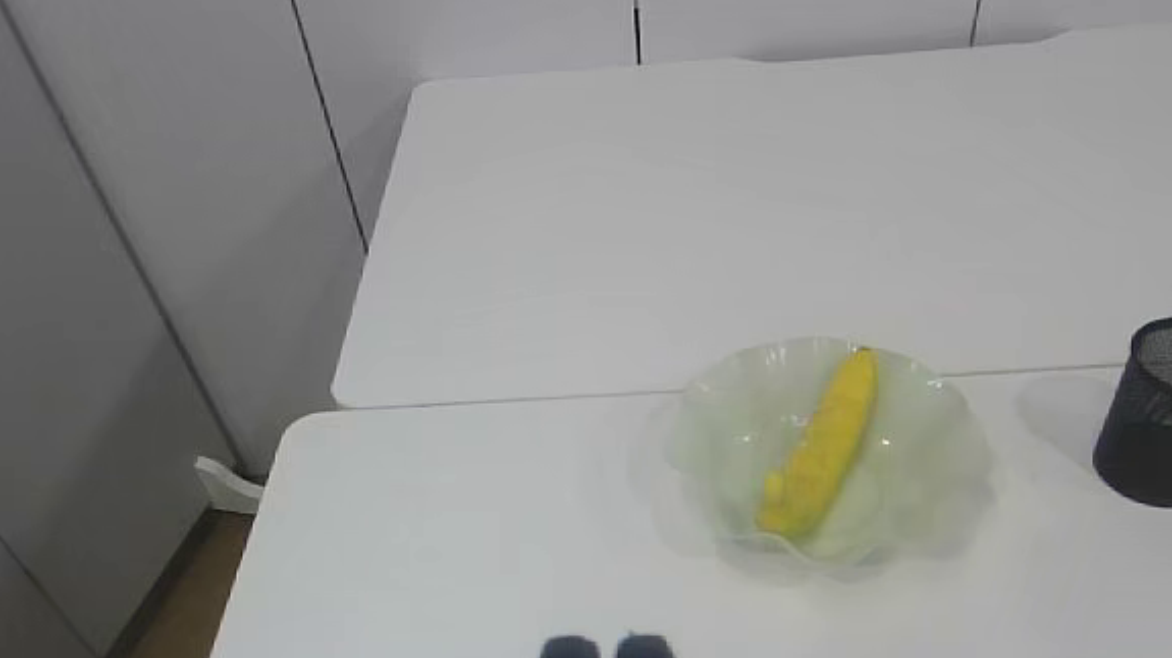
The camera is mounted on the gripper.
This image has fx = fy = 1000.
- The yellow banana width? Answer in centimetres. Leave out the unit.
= 3.9
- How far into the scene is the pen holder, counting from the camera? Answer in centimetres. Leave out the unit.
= 65.7
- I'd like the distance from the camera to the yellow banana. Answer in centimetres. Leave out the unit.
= 66.8
